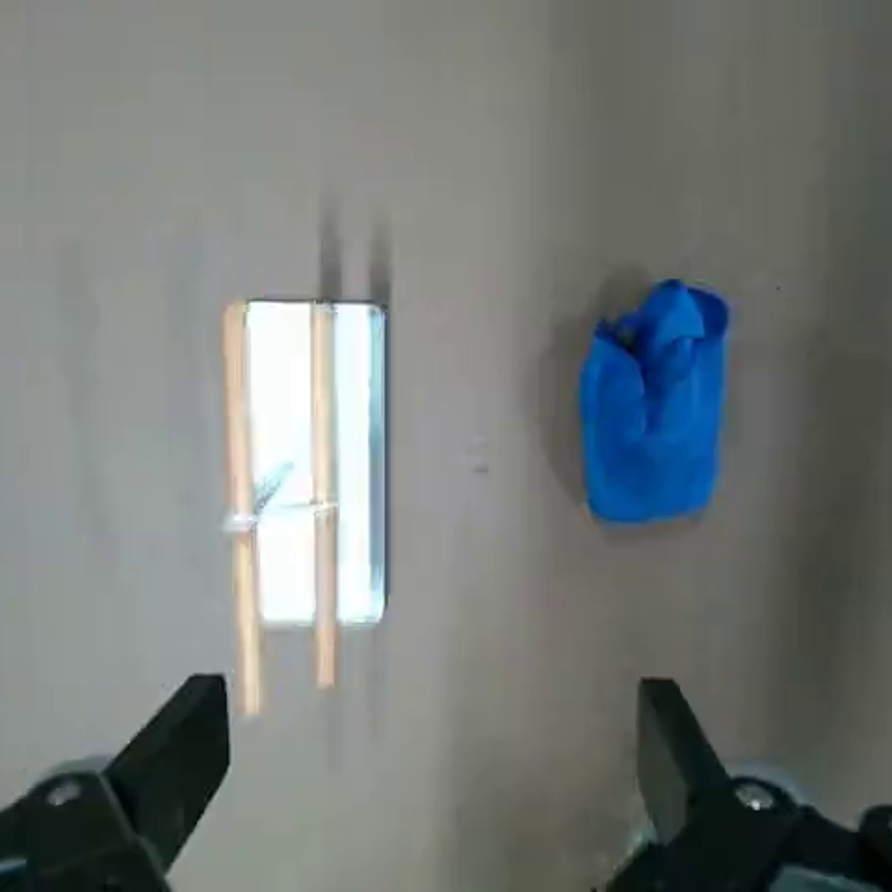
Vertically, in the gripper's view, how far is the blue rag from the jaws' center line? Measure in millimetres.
59 mm up.
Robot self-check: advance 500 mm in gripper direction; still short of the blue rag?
No.
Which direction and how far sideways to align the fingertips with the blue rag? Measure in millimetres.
125 mm right.
